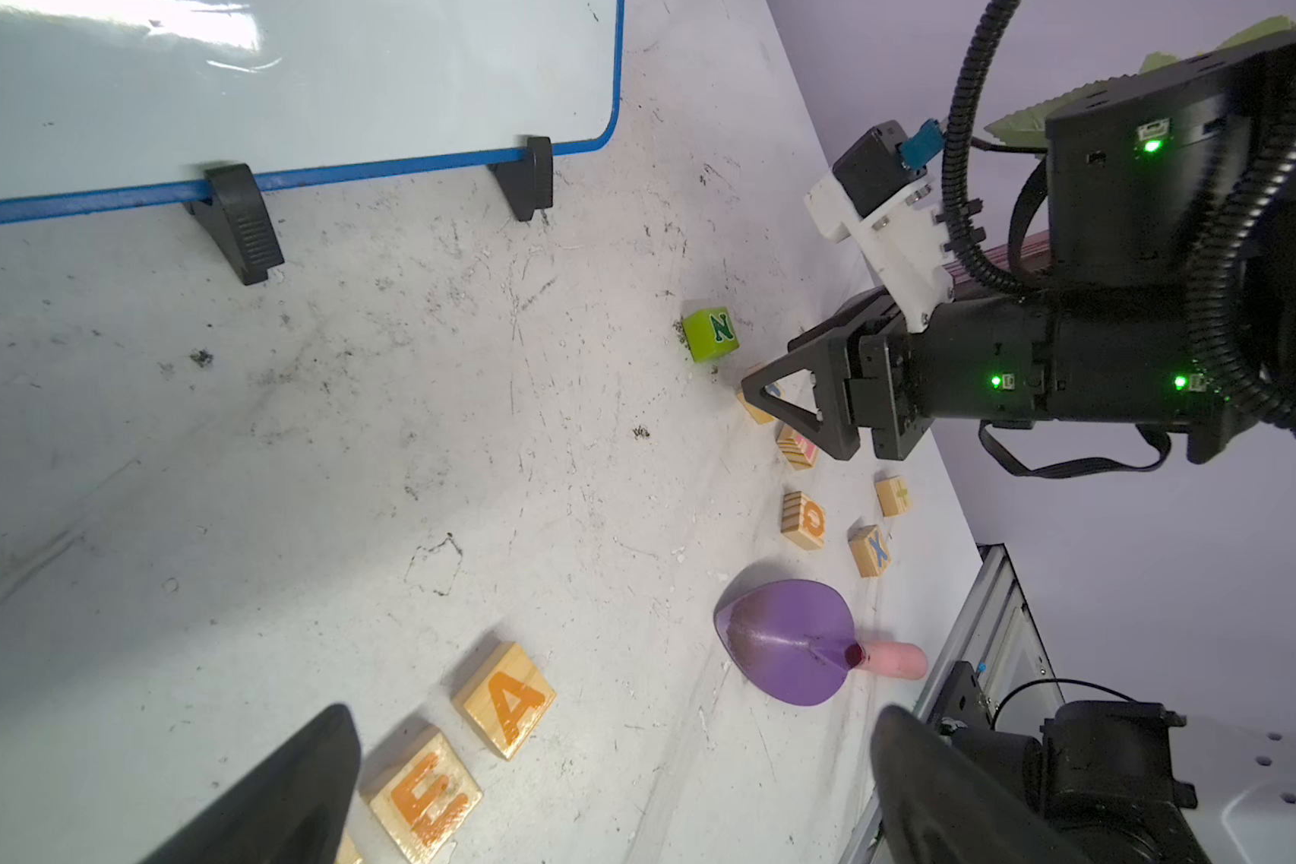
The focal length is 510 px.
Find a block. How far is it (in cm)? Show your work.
Pixel: (504, 700)
Endpoints: (478, 672), (536, 723)
Apparent size = sqrt((536 - 478)^2 + (723 - 672)^2) = 77 px
Real size ≈ 3.2 cm
Depth = focal length * real size / apparent size = 510 * 3.2 / 77 = 21.2 cm
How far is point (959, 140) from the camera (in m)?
0.191
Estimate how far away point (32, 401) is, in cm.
15.3
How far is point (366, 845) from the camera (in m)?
0.177
